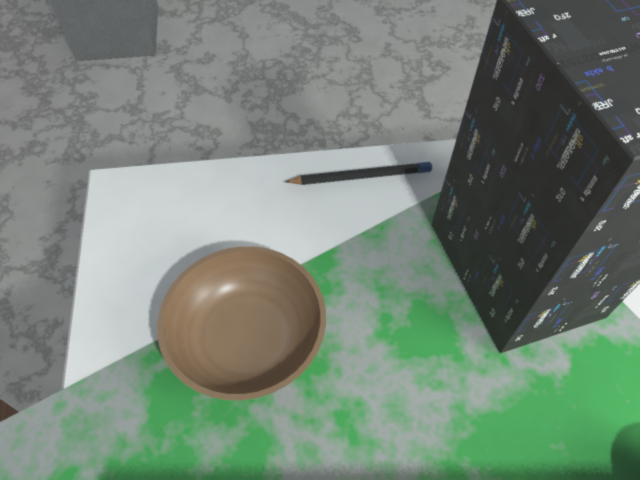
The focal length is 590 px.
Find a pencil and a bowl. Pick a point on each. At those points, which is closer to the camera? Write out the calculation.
Pencil: at (362, 173), depth ≈ 38.0 cm
Bowl: at (241, 323), depth ≈ 32.4 cm
Depths: 32.4 < 38.0
Closer to the camera: bowl
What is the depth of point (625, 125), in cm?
19.1
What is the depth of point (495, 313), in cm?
31.0
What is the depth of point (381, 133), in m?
1.286
